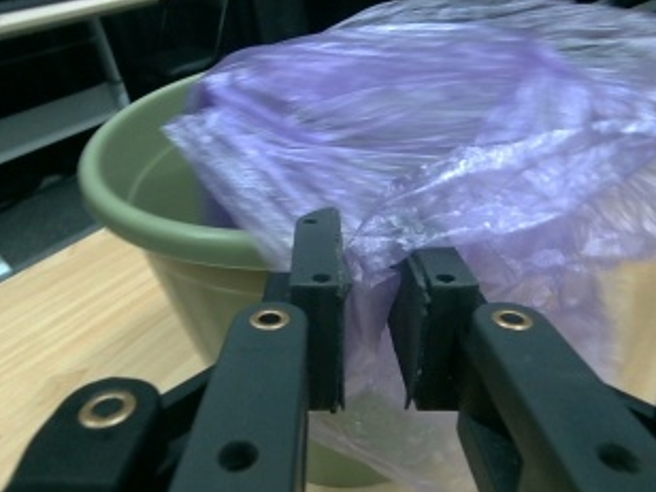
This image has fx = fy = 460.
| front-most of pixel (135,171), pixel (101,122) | pixel (135,171) |
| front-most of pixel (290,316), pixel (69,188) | pixel (290,316) |
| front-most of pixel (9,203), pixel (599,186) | pixel (599,186) |
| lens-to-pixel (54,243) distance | 5.5 ft |
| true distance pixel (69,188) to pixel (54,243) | 1.4 ft |
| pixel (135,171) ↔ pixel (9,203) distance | 6.8 ft |
